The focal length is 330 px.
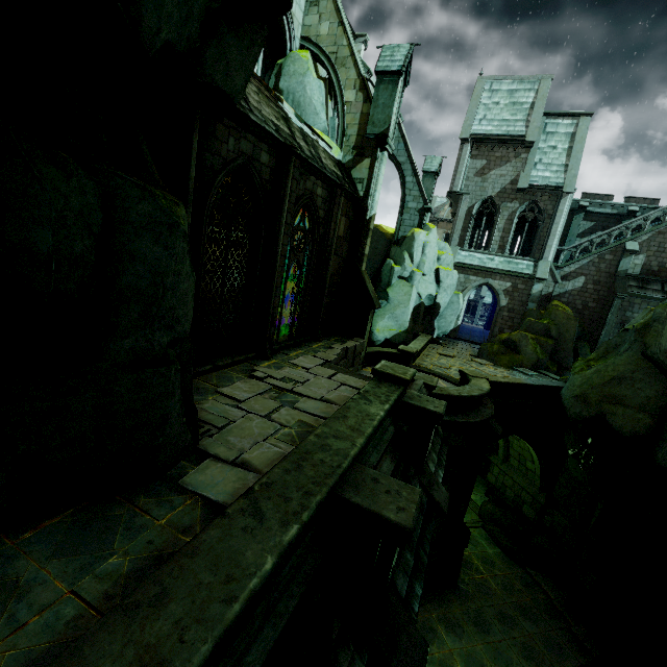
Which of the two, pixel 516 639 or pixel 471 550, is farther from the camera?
pixel 471 550

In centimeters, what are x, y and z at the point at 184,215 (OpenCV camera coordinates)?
(-203, -162, 456)

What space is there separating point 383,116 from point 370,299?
23.4 feet

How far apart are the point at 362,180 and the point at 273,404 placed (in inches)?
419

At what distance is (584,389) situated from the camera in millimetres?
14125

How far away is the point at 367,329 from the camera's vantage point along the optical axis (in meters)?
14.8

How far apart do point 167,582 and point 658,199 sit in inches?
1596

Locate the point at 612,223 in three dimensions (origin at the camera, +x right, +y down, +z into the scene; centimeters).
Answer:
(2230, -879, 2667)

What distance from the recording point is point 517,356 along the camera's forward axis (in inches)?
853

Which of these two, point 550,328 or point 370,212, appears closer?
point 370,212

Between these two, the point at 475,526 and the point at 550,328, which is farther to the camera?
the point at 550,328

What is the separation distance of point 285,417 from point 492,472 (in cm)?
1958

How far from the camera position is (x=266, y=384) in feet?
26.1

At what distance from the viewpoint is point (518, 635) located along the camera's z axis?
1272cm

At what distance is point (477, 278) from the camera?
2747 cm

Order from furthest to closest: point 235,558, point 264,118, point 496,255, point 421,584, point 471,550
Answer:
point 496,255, point 471,550, point 264,118, point 421,584, point 235,558

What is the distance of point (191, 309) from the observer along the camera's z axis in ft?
16.4

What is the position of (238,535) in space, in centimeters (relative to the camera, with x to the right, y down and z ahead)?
(-84, 177, 292)

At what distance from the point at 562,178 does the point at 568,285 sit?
314 inches

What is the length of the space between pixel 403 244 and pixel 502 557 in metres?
18.9

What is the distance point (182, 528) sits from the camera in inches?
147

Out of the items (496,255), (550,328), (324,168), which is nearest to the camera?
(324,168)

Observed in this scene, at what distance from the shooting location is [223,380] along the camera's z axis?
773cm
